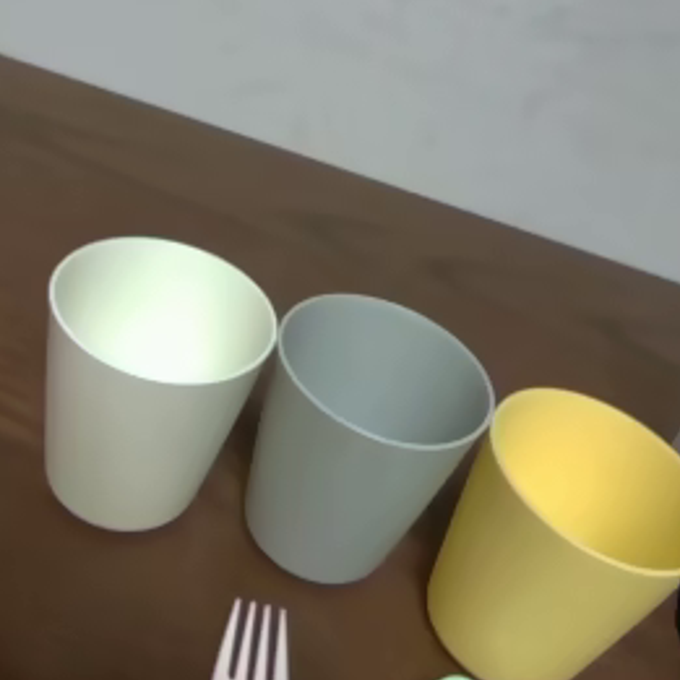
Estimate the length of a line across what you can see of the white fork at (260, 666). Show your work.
True size ≈ 2.4 cm
Endpoints: (214, 666), (287, 666)
Size in pixels = 287 - 214 = 73 px
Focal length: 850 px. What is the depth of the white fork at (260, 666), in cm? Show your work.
Depth = focal length * true size / size in pixels = 850 * 2.4 / 73 = 27.9 cm
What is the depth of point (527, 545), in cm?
24.9
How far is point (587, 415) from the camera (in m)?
0.299
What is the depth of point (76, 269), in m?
0.288
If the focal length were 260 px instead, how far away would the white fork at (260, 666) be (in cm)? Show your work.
Depth = focal length * true size / size in pixels = 260 * 2.4 / 73 = 8.5 cm
